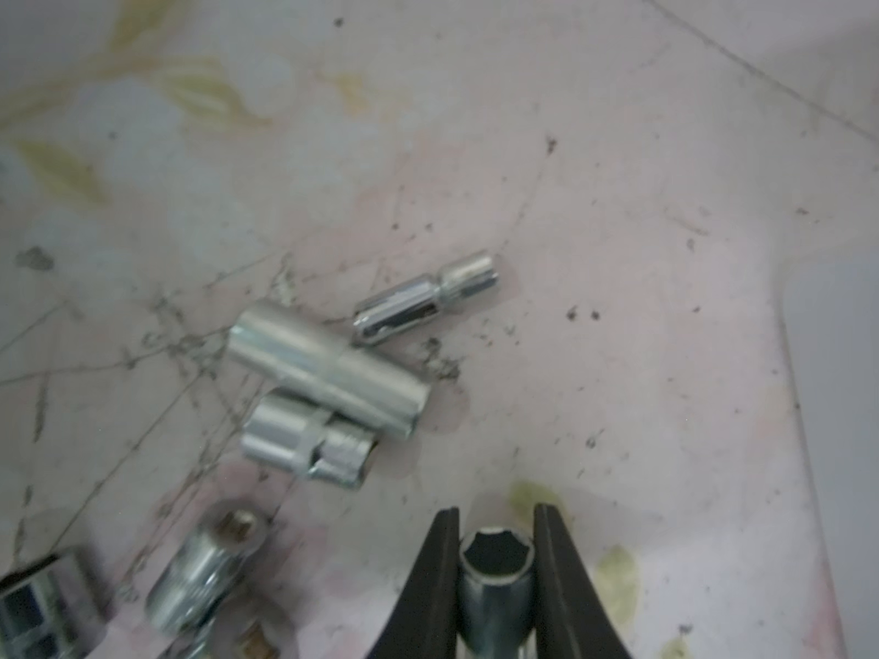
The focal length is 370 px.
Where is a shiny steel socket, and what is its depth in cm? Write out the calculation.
Position in the image: (407, 305)
Endpoints: (354, 328), (494, 267)
Size in the image = √((494 - 354)² + (328 - 267)²) = 153 px
Actual size ≈ 3.8 cm
Distance = focal length × actual size / size in the image = 370 × 3.8 / 153 = 9.2 cm
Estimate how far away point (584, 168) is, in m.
0.100
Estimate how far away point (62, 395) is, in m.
0.102
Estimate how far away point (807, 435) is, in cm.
10.5
